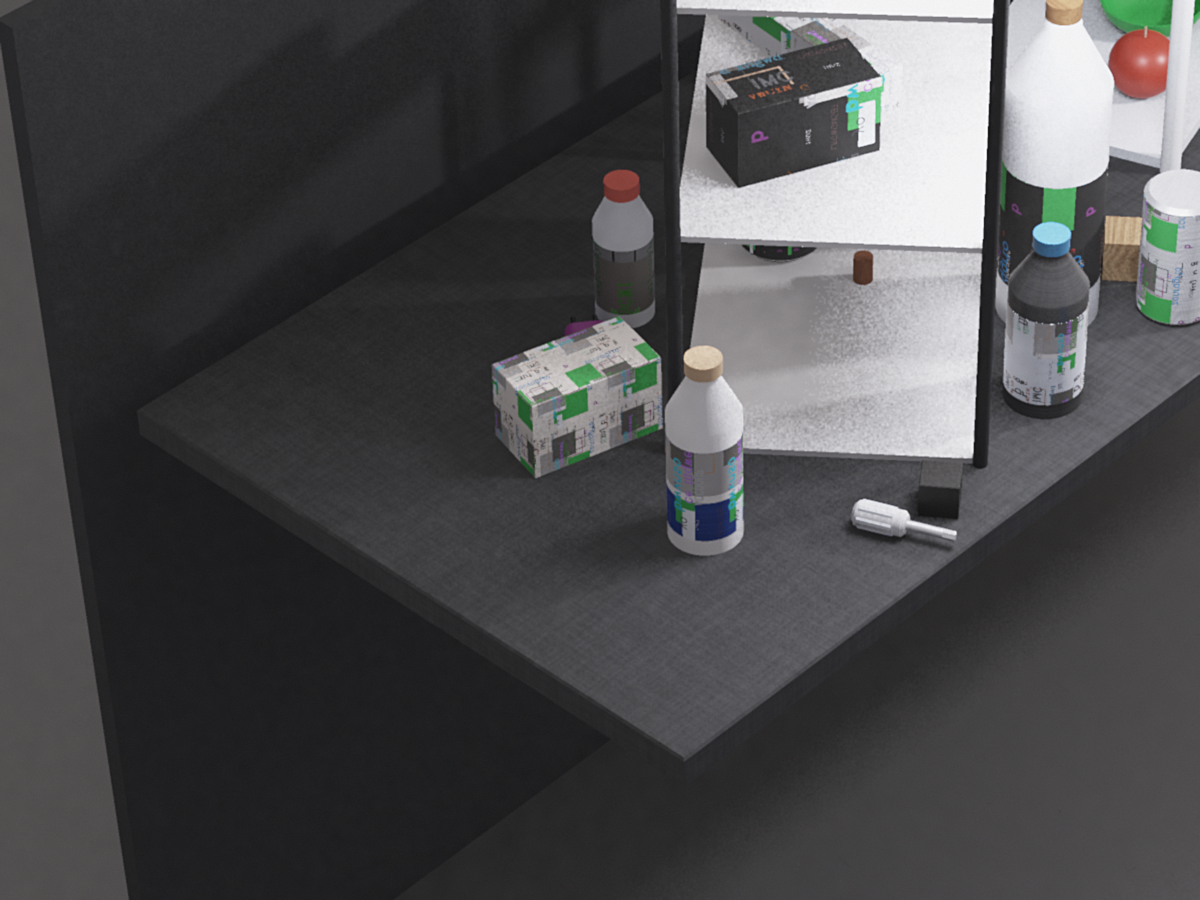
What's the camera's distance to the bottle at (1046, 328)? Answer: Approx. 3.12 m.
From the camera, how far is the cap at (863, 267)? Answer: Approx. 3.31 m.
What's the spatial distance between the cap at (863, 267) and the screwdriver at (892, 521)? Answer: Approx. 0.33 m.
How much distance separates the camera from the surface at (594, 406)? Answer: Approx. 3.12 m.
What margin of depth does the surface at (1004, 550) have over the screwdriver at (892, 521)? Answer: Approx. 1.34 m.
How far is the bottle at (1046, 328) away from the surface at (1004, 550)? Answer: Approx. 1.30 m.
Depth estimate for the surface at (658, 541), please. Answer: Approx. 3.07 m.
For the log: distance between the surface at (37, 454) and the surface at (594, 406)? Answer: Approx. 1.60 m.
